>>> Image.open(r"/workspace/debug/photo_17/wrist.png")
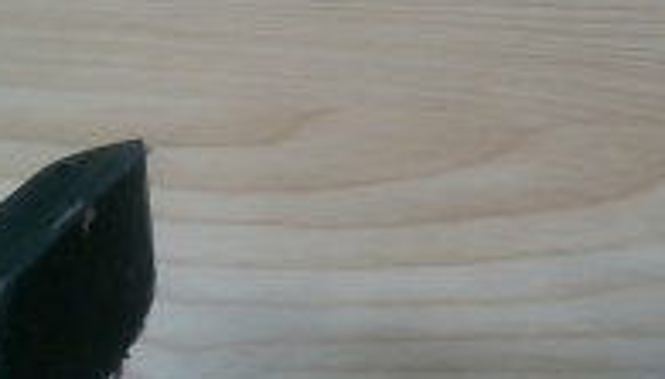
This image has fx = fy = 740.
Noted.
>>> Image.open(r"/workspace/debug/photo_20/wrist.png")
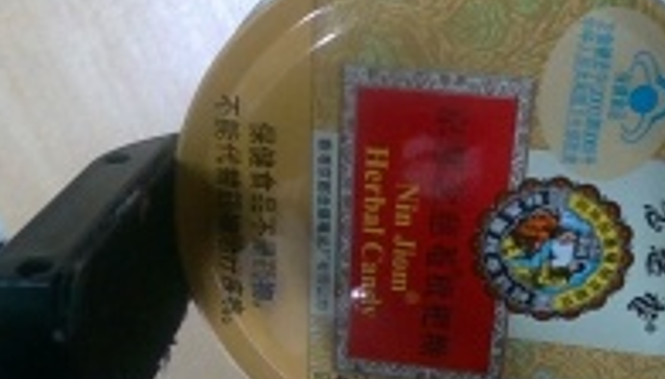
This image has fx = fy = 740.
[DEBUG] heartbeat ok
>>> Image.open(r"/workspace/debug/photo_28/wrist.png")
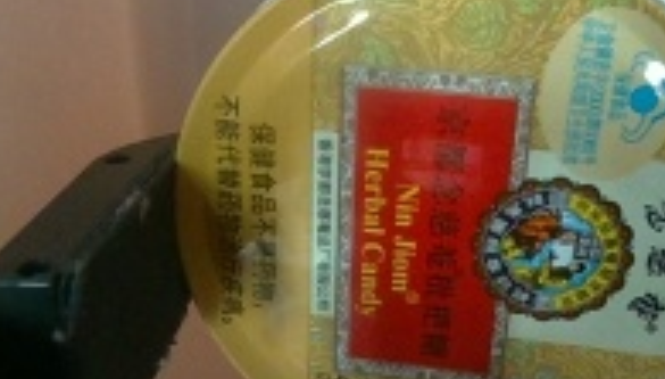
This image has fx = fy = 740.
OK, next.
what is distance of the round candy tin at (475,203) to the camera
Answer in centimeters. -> 8.1
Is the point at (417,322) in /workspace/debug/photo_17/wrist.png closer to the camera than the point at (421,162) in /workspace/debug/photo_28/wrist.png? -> nope
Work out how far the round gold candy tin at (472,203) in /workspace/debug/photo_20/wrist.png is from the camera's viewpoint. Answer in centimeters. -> 8.1
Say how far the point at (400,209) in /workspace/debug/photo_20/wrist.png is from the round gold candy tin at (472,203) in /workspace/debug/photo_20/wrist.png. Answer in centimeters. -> 0.8
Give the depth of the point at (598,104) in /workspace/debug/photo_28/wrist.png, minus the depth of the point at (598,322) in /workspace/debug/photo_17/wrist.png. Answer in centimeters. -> -6.1
